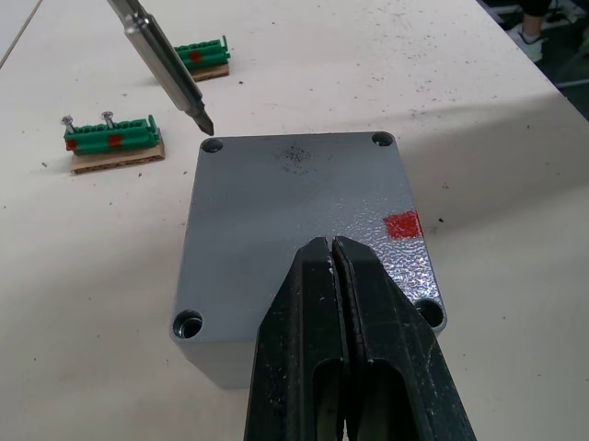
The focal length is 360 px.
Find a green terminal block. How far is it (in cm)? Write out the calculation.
Pixel: (207, 54)
Opposite edges: (200, 43), (205, 66)
Apparent span = √((205 − 200)² + (66 − 43)²) = 24 px
Actual span ≈ 1.5 cm
Distance from the camera = focal length × actual span ÷ apparent span = 360 × 1.5 ÷ 24 = 22.5 cm
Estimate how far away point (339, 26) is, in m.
0.293
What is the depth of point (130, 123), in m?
0.202
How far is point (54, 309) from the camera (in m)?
0.156
